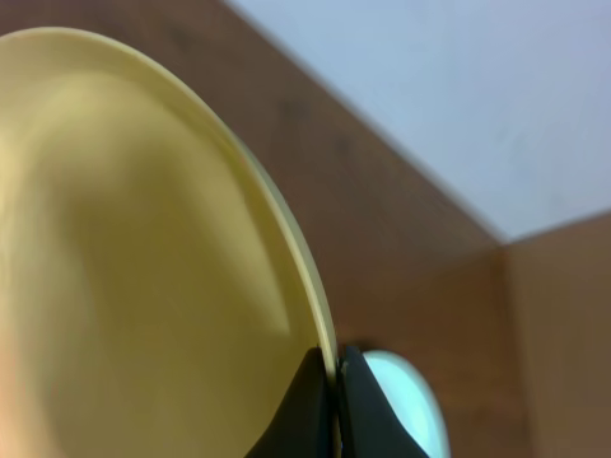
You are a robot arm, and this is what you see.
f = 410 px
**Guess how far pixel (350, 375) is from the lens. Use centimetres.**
Roughly 8 centimeters from the viewpoint.

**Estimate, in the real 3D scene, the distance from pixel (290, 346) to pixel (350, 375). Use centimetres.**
Looks like 3 centimeters.

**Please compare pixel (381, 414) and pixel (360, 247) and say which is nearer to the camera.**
It's pixel (381, 414).

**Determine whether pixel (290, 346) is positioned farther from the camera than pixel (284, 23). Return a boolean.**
False

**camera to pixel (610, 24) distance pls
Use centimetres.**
Roughly 43 centimeters from the viewpoint.

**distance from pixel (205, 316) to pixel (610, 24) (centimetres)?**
The distance is about 54 centimeters.

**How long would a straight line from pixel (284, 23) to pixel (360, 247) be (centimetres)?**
Roughly 28 centimeters.

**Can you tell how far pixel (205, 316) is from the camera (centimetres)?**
Roughly 11 centimeters from the viewpoint.

